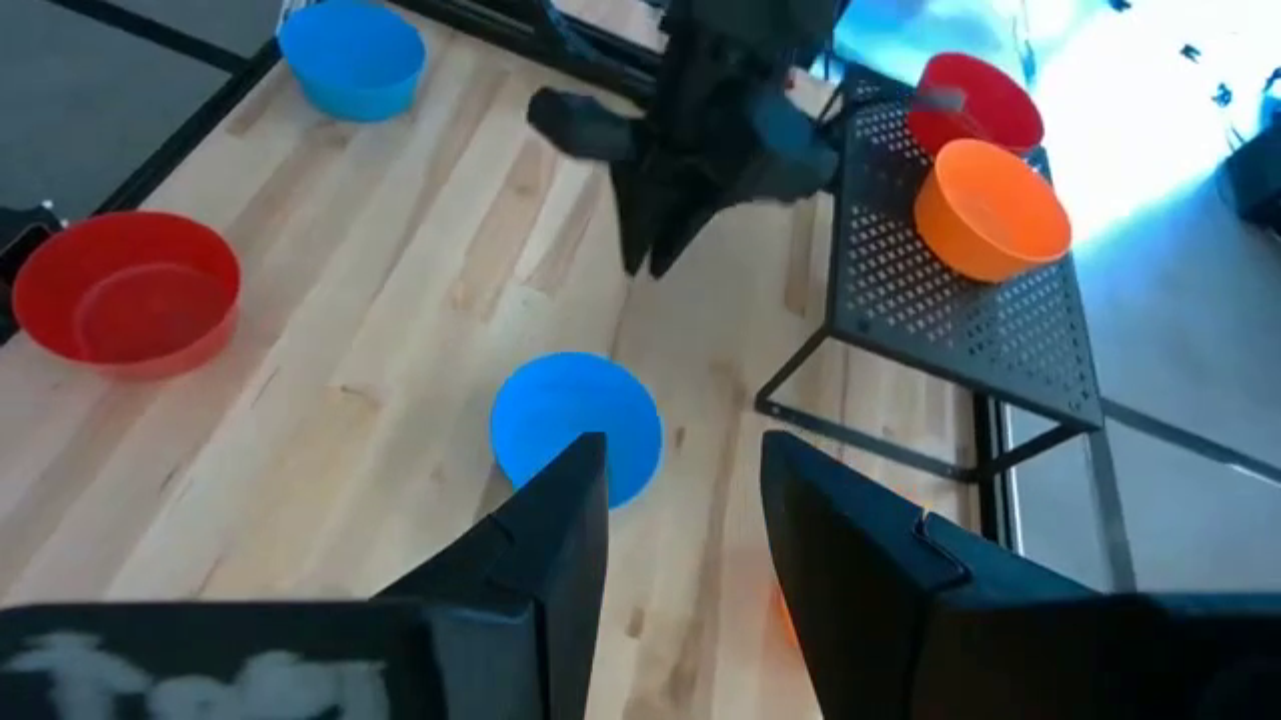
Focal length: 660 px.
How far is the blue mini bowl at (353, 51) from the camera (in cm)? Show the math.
Real size ≈ 11.4 cm
Opposite edges: (287, 61), (425, 61)
Size in the image = 425 - 287 = 138 px
Distance = focal length · real size / size in the image = 660 · 11.4 / 138 = 54.5 cm
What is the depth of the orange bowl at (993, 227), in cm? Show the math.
Real size ≈ 11.3 cm
Opposite edges: (924, 181), (1063, 253)
Size in the image = √((1063 - 924)² + (253 - 181)²) = 157 px
Distance = focal length · real size / size in the image = 660 · 11.3 / 157 = 47.5 cm
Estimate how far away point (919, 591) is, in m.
0.061
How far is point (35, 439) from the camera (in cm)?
39.1
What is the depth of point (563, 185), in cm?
61.7
